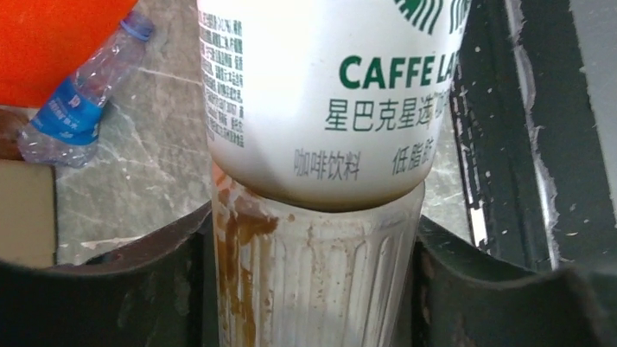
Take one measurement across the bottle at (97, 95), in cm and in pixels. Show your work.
Physical span ≈ 19.1 cm
Edges: (41, 162), (153, 29)
Span in the image = √((153 − 41)² + (162 − 29)²) = 174 px
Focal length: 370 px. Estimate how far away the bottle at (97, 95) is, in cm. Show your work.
Depth = focal length × physical span / span in the image = 370 × 19.1 / 174 = 40.6 cm
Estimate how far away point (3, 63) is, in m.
0.368
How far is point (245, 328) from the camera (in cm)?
8.9
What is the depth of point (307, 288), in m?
0.079
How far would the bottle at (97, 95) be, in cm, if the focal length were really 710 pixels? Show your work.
Depth = focal length × physical span / span in the image = 710 × 19.1 / 174 = 77.9 cm
